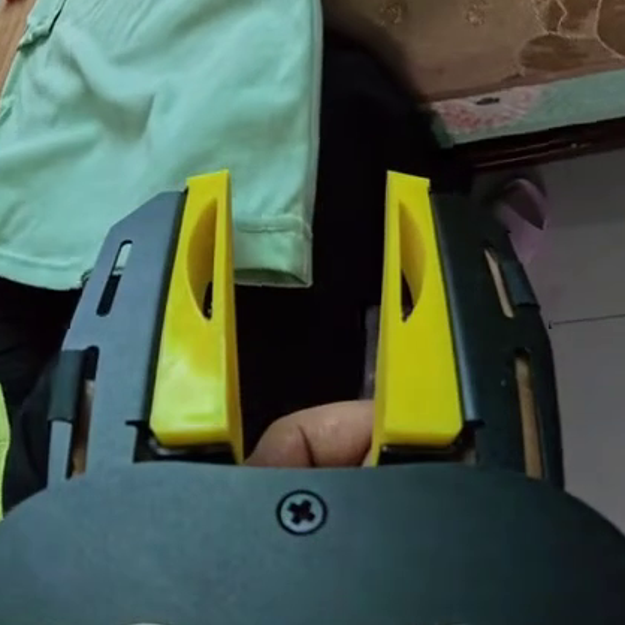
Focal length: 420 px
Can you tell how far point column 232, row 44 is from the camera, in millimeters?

230

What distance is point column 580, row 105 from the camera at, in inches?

11

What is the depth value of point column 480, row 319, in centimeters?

8

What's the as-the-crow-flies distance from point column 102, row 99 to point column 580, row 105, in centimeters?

44

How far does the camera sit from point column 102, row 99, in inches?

13

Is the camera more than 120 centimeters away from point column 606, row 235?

no

